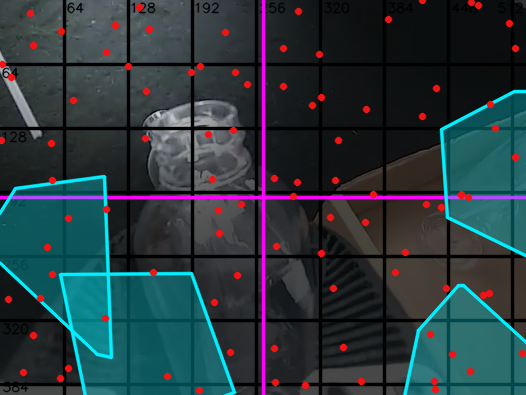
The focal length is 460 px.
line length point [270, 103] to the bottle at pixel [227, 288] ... 20.4 cm.
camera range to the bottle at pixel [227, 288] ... 11.1 cm.
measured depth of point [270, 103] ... 29.7 cm.
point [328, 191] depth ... 27.4 cm.
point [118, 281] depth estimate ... 10.9 cm.
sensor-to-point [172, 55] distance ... 30.3 cm.
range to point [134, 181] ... 25.7 cm.
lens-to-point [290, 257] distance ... 11.3 cm.
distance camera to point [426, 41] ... 34.6 cm.
